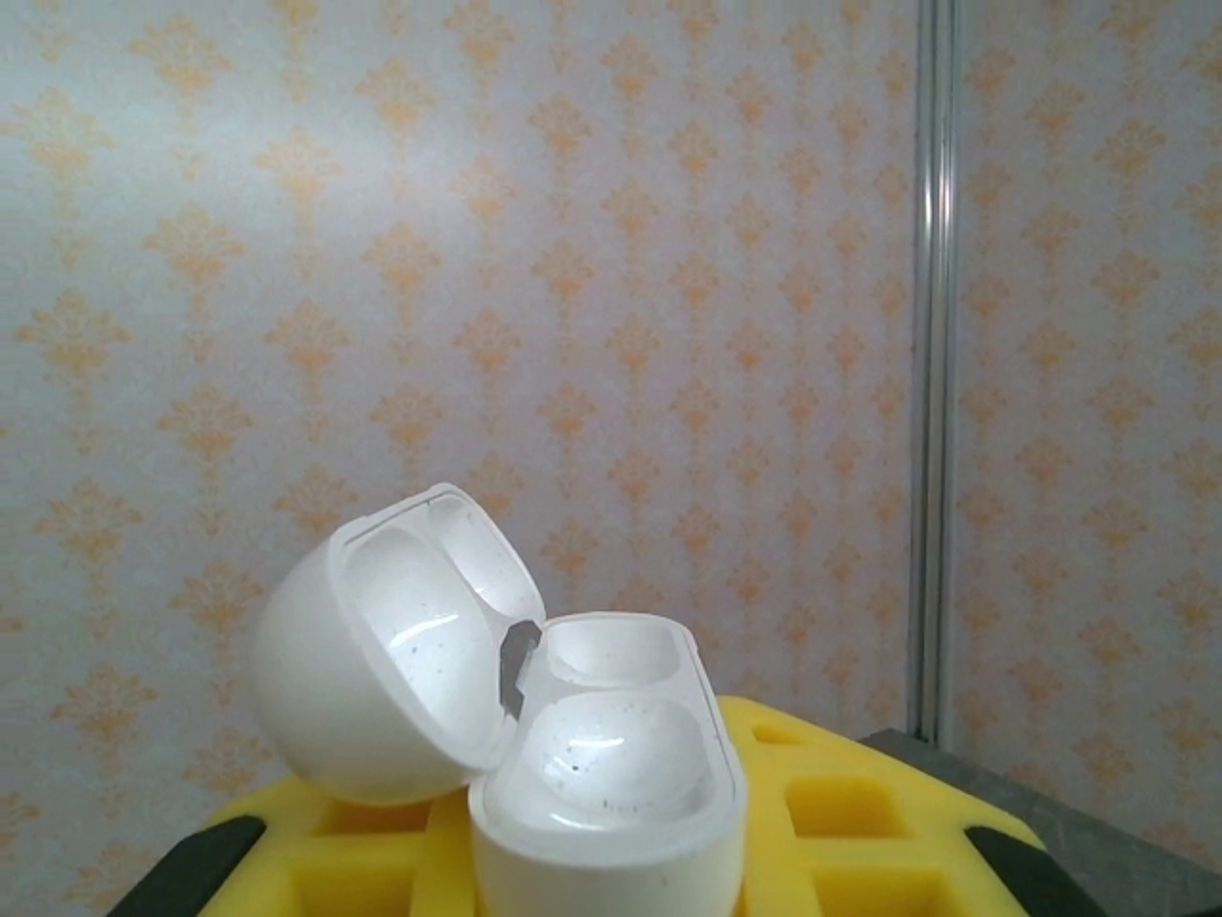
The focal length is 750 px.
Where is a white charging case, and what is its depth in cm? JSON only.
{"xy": [417, 679], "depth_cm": 6.3}
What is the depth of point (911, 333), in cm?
90.2
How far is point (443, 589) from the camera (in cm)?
7.5
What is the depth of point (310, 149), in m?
0.545
